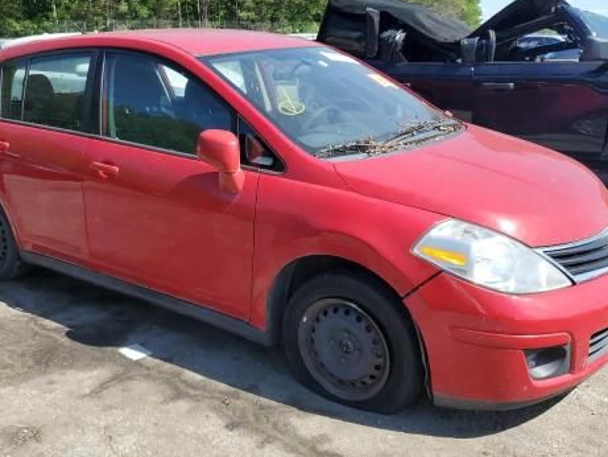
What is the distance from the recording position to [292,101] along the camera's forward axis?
3634mm

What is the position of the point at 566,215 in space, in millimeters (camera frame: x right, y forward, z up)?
(1119, 3117, 55)

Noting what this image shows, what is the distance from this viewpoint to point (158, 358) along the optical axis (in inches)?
150

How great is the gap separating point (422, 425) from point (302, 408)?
0.54 meters

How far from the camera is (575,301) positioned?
2.88 m

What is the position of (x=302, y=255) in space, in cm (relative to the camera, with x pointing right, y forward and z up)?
(-1, 316, -12)

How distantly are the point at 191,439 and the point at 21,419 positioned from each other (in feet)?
2.69

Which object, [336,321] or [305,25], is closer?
[336,321]

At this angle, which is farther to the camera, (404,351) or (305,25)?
(305,25)

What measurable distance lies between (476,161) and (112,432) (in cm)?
208

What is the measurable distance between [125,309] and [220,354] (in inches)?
36.8

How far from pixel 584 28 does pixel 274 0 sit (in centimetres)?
6720

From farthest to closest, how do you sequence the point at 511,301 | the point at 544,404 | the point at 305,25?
the point at 305,25 > the point at 544,404 > the point at 511,301

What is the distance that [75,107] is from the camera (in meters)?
4.14

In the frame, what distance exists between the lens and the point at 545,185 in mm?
3320

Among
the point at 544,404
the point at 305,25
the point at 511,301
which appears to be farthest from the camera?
the point at 305,25

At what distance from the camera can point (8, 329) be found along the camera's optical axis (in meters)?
4.19

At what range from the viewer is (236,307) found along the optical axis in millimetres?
3505

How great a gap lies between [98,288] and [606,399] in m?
3.17

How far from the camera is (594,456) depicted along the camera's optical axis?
117 inches

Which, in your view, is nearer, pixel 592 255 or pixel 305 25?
pixel 592 255

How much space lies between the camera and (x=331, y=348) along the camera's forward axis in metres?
3.25

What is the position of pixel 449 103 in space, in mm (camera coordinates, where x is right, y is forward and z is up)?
(1373, 6836, 1184)
